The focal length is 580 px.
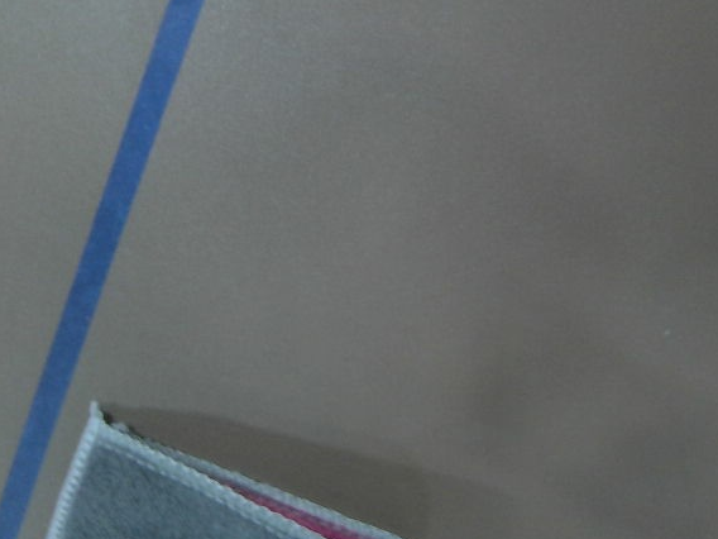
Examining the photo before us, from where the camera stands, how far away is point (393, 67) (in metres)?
0.17

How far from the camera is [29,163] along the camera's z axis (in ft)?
0.61

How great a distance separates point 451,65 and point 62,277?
0.14 m

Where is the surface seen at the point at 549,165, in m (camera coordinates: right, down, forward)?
(0.053, -0.029, 0.162)

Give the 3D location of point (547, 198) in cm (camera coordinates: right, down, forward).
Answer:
(5.3, -2.0, 16.3)

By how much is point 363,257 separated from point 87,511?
126 millimetres

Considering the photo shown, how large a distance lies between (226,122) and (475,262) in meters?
0.09

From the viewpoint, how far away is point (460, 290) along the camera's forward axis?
17.0cm

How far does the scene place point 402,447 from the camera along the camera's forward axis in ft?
0.58

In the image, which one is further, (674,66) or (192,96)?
(192,96)

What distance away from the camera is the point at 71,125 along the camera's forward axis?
0.603ft

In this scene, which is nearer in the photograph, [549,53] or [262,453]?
[549,53]

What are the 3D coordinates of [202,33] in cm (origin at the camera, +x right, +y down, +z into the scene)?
(-4.7, -7.1, 17.4)

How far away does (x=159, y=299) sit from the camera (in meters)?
0.18

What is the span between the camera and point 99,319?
18.9cm

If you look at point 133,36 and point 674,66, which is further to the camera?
point 133,36

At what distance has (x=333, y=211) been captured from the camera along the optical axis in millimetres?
174

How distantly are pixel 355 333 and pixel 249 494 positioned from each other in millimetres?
63

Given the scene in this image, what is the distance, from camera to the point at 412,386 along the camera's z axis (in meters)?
0.17

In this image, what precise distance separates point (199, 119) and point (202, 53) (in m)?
0.02

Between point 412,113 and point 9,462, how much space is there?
0.18 m
